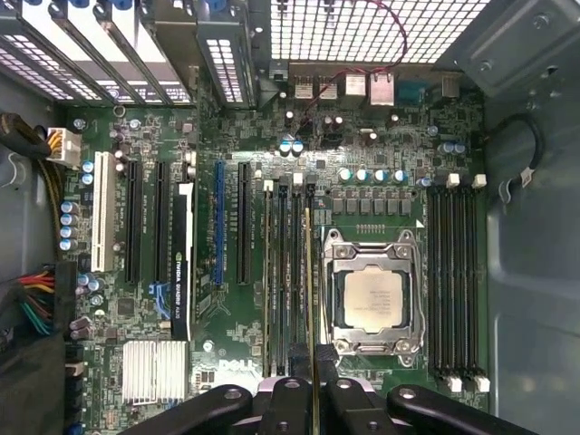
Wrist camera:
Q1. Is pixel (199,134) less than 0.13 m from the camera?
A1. No.

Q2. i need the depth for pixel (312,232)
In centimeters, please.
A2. It's about 27.1 cm away.

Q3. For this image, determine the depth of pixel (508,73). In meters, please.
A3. Roughly 0.208 m.

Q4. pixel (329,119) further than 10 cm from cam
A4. Yes.

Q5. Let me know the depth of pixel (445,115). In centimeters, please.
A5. That's 28.1 cm.

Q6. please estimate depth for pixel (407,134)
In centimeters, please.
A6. 27.8 cm.

